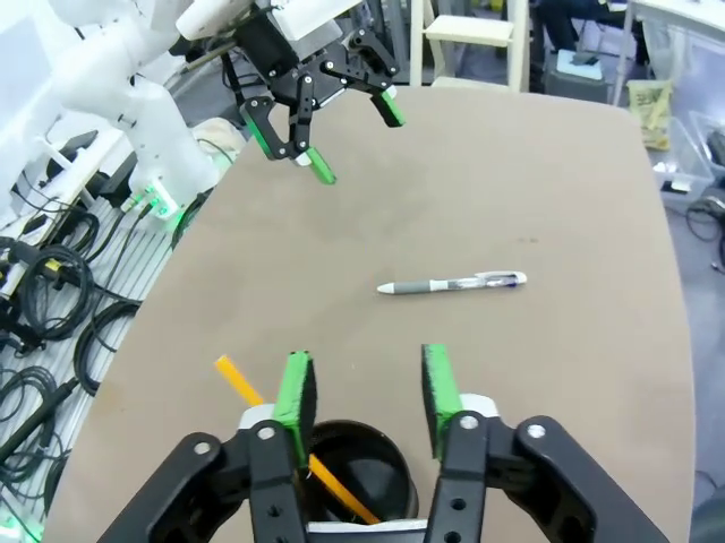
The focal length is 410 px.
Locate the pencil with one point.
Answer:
(236,379)

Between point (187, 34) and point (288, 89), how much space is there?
99mm

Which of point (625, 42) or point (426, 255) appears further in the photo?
point (625, 42)

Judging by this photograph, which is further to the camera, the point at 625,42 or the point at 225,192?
the point at 625,42

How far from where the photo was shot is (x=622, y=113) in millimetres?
497

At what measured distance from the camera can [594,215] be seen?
39.7cm

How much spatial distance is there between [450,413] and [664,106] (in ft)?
6.893

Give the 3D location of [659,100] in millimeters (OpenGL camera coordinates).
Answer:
(1388, 843, -1434)

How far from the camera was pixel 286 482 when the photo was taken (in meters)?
0.082

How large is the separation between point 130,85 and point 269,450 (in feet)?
2.225

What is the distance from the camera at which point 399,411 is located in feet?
1.048

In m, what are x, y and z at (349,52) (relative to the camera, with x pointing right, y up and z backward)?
(-0.013, 0.204, -0.330)

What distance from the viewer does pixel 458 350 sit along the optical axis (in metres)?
0.341

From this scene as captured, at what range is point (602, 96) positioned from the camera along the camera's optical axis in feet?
4.323

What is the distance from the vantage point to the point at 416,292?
0.380 metres

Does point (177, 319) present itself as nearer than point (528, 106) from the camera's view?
Yes

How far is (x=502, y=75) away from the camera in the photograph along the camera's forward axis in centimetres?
201.8

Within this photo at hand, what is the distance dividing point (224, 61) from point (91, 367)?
86.35 inches
